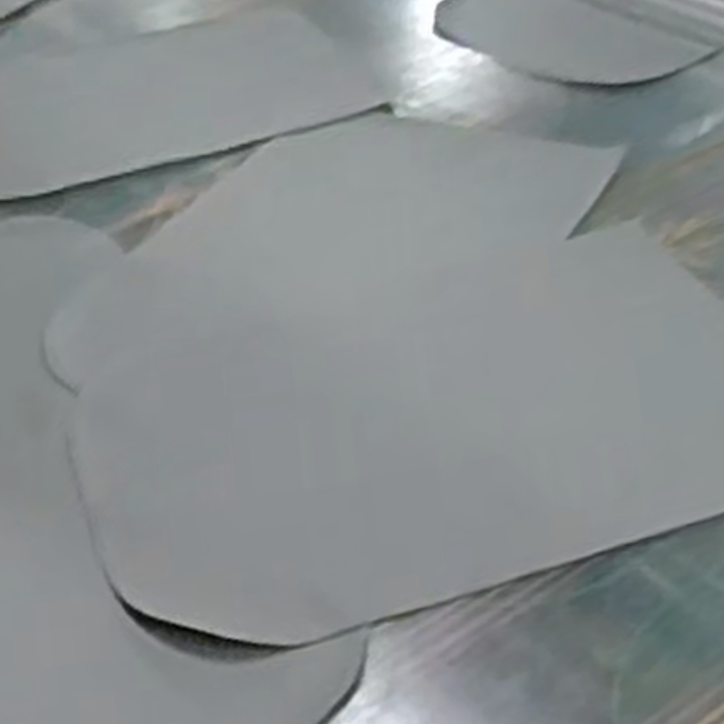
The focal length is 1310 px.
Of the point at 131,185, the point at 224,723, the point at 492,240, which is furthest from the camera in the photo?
the point at 131,185

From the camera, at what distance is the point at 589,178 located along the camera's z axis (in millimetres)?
1479

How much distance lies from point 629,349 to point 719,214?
29.1cm

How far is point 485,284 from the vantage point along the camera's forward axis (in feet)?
4.363

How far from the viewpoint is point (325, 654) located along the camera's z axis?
96.8 cm

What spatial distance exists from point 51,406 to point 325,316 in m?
0.275

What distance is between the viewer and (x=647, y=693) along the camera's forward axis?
95.1cm

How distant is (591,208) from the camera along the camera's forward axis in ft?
4.704

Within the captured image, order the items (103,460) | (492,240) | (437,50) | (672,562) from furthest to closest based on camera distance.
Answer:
1. (437,50)
2. (492,240)
3. (103,460)
4. (672,562)

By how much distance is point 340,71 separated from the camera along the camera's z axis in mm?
1766

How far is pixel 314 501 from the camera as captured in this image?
3.604 feet

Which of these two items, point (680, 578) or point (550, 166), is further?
point (550, 166)

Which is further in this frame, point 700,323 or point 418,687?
point 700,323

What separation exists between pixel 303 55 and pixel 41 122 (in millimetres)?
384

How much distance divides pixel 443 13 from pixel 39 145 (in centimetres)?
61.5

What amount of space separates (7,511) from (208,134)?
670 millimetres

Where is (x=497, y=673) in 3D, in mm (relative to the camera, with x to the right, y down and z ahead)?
(100, 229, 970)

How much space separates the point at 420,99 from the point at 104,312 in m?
0.562

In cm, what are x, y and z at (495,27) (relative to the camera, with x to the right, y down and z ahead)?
(18.5, -46.3, 181.0)

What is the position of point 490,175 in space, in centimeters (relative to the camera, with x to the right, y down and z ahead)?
(14.7, -21.5, 150.6)

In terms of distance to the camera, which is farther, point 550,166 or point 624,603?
point 550,166

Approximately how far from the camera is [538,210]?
1434 mm

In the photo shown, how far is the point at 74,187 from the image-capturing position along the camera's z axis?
155.1 centimetres
